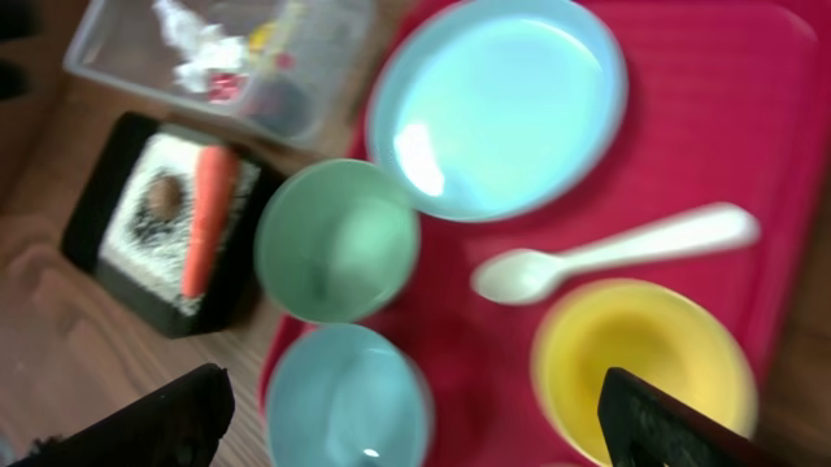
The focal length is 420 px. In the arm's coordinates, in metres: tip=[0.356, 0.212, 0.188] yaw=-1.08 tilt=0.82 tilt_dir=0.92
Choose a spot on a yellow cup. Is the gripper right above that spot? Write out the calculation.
Yellow cup: pixel (643, 357)
Going straight down, the gripper lands at: (535, 372)
Gap right in the picture ≈ 0.061 m
Gap up in the picture ≈ 0.008 m
Picture right, in the arm's axes = (cos(yaw), sin(yaw)) = (cos(-1.08), sin(-1.08)) = (0.471, -0.882)
Picture up, in the arm's axes = (-sin(yaw), cos(yaw)) = (0.882, 0.471)
Move = gap right × picture right + gap up × picture up = 0.061 × (0.471, -0.882) + 0.008 × (0.882, 0.471) = (0.036, -0.050) m
New position = tip + move = (0.356, 0.212) + (0.036, -0.050) = (0.392, 0.162) m
Length of the move = √(0.036² + (-0.050)²) = 0.062 m
Lined up (within 0.02 m)? 0.062 ≥ 0.02, so no
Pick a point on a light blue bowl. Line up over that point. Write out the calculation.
Light blue bowl: pixel (348, 401)
Going straight down, the gripper lands at: (535, 372)
Gap right in the picture ≈ -0.139 m
Gap up in the picture ≈ -0.024 m
Picture right, in the arm's axes = (cos(yaw), sin(yaw)) = (cos(-1.08), sin(-1.08)) = (0.471, -0.882)
Picture up, in the arm's axes = (-sin(yaw), cos(yaw)) = (0.882, 0.471)
Move = gap right × picture right + gap up × picture up = -0.139 × (0.471, -0.882) + (-0.024) × (0.882, 0.471) = (-0.087, 0.111) m
New position = tip + move = (0.356, 0.212) + (-0.087, 0.111) = (0.269, 0.323) m
Length of the move = √((-0.087)² + 0.111²) = 0.141 m
Lined up before the move (within 0.02 m)? 0.141 ≥ 0.02, so no
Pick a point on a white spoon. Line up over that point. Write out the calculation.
White spoon: pixel (610, 253)
Going straight down, the gripper lands at: (535, 372)
Gap right in the picture ≈ 0.052 m
Gap up in the picture ≈ 0.069 m
Picture right, in the arm's axes = (cos(yaw), sin(yaw)) = (cos(-1.08), sin(-1.08)) = (0.471, -0.882)
Picture up, in the arm's axes = (-sin(yaw), cos(yaw)) = (0.882, 0.471)
Move = gap right × picture right + gap up × picture up = 0.052 × (0.471, -0.882) + 0.069 × (0.882, 0.471) = (0.085, -0.013) m
New position = tip + move = (0.356, 0.212) + (0.085, -0.013) = (0.441, 0.199) m
Length of the move = √(0.085² + (-0.013)²) = 0.086 m
Lined up before the move (within 0.02 m)? 0.086 ≥ 0.02, so no
